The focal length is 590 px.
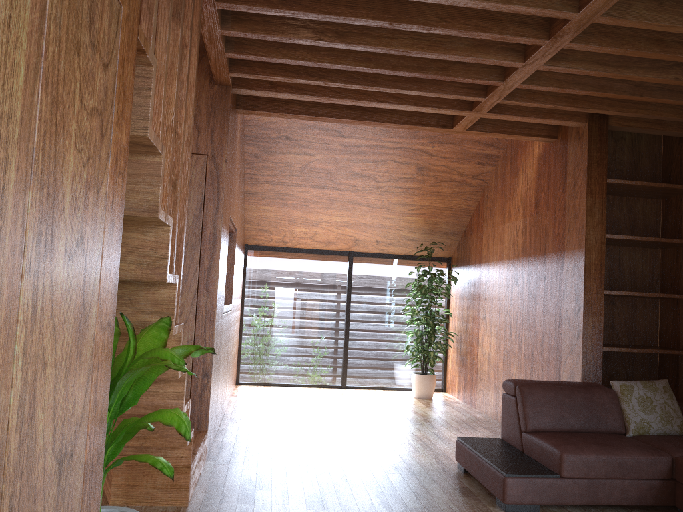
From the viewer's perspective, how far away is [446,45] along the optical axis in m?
3.06

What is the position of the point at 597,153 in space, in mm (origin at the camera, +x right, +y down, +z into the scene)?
(1667, -721, 4006)

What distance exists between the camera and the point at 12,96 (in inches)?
28.2

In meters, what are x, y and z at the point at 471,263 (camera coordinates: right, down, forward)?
(1.26, 0.04, 6.18)

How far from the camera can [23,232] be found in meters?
0.77

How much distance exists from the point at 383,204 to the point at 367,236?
0.57m

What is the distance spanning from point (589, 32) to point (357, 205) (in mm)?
3465

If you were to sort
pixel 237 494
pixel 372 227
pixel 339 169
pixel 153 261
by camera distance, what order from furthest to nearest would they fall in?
1. pixel 372 227
2. pixel 339 169
3. pixel 237 494
4. pixel 153 261

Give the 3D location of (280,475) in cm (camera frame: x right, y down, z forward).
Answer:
(-40, 122, 332)

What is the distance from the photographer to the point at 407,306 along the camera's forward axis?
6524mm

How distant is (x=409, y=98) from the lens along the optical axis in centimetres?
387

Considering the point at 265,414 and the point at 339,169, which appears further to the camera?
the point at 339,169

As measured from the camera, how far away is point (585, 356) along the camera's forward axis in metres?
3.91

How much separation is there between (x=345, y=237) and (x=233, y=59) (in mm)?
3276

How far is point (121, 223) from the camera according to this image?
1.26 m

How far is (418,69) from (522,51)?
56 cm

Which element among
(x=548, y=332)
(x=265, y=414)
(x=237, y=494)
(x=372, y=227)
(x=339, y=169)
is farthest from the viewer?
(x=372, y=227)

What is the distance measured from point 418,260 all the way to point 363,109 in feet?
9.57

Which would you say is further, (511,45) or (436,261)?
(436,261)

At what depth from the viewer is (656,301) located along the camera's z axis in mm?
4451

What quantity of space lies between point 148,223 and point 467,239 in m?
4.93

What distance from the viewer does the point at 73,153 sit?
938 mm

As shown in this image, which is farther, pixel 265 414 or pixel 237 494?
pixel 265 414
